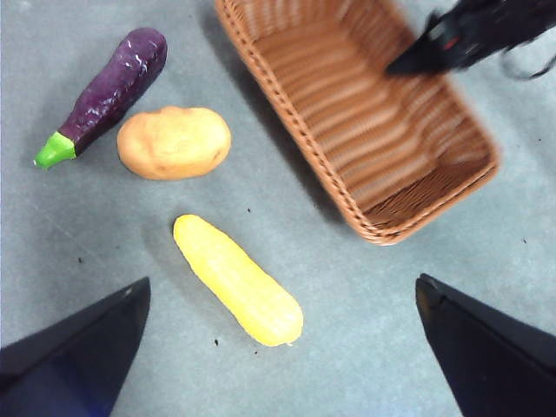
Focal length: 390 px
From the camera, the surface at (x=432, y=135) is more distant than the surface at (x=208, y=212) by 80 millimetres.
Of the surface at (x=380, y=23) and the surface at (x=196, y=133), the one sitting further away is the surface at (x=380, y=23).
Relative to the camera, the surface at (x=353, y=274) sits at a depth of 391 millimetres.
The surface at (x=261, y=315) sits 302 millimetres from the camera.
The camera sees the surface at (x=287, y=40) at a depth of 481 millimetres.
